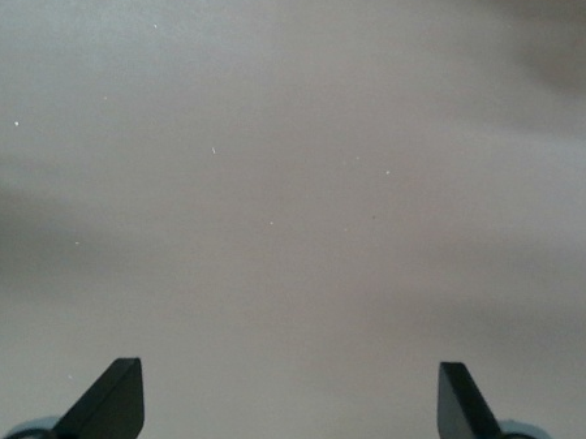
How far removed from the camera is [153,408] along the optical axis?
64.3 cm

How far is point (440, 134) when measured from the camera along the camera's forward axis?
20.83 inches

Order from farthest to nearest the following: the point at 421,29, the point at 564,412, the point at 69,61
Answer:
the point at 564,412 > the point at 69,61 > the point at 421,29

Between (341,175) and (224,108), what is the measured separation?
146 millimetres

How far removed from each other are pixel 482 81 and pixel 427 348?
0.310 m

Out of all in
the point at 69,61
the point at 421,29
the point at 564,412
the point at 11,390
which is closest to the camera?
the point at 421,29

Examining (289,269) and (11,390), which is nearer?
(289,269)

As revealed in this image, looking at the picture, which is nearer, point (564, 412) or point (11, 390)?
point (564, 412)

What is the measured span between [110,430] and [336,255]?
0.449 metres

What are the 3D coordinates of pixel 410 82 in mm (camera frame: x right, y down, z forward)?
(125, -145, 519)

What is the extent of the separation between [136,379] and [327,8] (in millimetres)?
452

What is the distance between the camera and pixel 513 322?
572mm

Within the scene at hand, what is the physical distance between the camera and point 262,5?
0.515 meters

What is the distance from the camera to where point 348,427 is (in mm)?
625

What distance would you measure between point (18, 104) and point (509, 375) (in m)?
0.639

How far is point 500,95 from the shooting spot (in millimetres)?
513

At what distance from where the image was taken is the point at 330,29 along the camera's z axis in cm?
51.4

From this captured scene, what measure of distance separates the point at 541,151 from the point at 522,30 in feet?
0.425

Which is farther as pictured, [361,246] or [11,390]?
[11,390]

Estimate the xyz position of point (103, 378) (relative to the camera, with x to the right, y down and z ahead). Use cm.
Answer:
(-5.1, 4.3, 14.2)

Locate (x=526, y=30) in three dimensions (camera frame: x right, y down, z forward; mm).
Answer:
(242, -196, 494)

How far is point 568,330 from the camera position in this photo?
56.8 cm

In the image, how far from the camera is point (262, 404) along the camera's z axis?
2.059 feet
